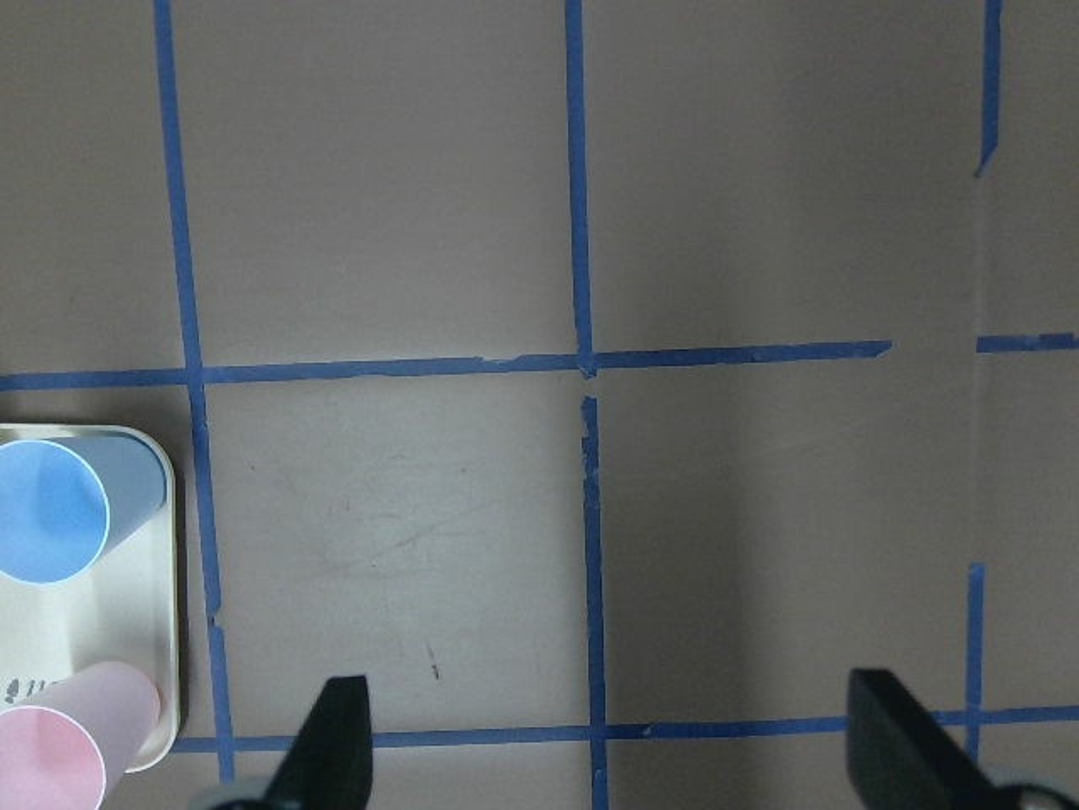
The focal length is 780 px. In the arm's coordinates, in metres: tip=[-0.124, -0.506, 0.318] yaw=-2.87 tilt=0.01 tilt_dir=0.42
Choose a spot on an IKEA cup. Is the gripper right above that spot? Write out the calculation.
IKEA cup: pixel (76, 496)
Spot straight below the gripper: (568, 444)
Error right in the picture ≈ -0.298 m
Error up in the picture ≈ -0.027 m
Picture right, in the arm's axes = (cos(yaw), sin(yaw)) = (cos(-2.87), sin(-2.87)) = (-0.963, -0.268)
Picture up, in the arm's axes = (-sin(yaw), cos(yaw)) = (0.268, -0.963)
Move = error right · picture right + error up · picture up = -0.298 · (-0.963, -0.268) + (-0.027) · (0.268, -0.963) = (0.280, 0.106) m
Target = tip + move = (-0.124, -0.506) + (0.280, 0.106) = (0.156, -0.400) m
Length of the move = √(0.280² + 0.106²) = 0.299 m
Lined up (within 0.02 m)? 0.299 ≥ 0.02, so no
